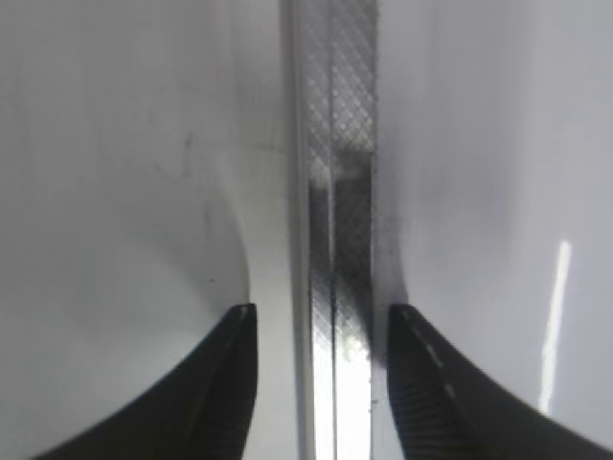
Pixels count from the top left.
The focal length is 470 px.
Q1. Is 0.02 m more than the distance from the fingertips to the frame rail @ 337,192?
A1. Nope.

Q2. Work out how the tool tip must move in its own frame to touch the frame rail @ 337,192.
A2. Right 0.005 m, up 0.038 m, forward 0.005 m.

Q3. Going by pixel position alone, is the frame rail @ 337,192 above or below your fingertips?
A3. Above.

